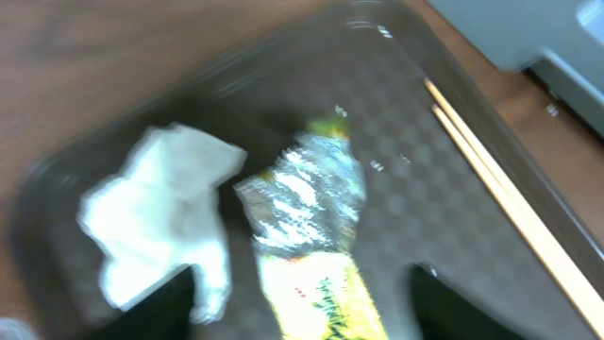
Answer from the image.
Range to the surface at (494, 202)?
0.203 metres
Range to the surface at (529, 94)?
0.225 metres
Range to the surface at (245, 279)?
0.187 metres
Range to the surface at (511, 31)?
0.202 metres
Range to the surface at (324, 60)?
0.221 metres
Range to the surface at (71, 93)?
0.212 metres
